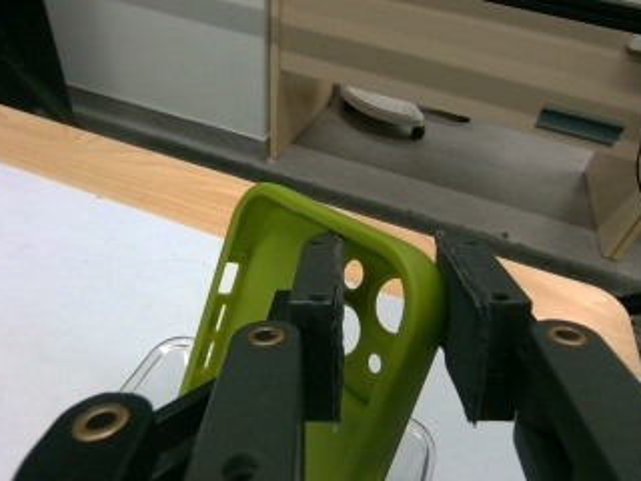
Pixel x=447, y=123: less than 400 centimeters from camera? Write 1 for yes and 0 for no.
1
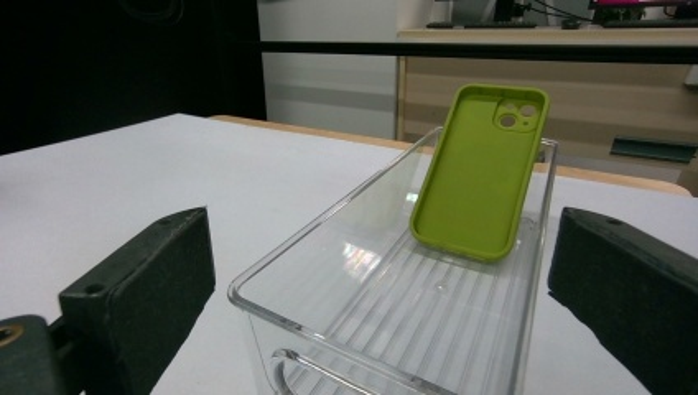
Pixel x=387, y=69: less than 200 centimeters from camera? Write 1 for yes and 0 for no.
1
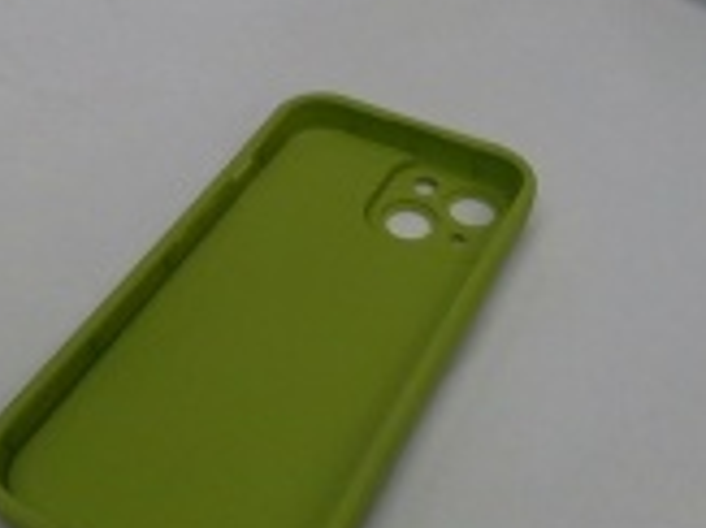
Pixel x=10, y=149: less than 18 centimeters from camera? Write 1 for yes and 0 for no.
0
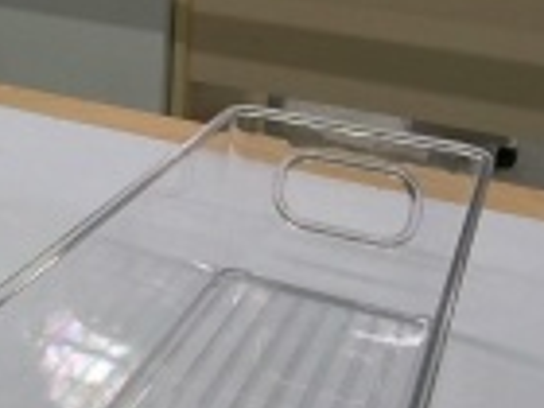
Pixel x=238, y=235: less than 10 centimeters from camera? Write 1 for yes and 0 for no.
0
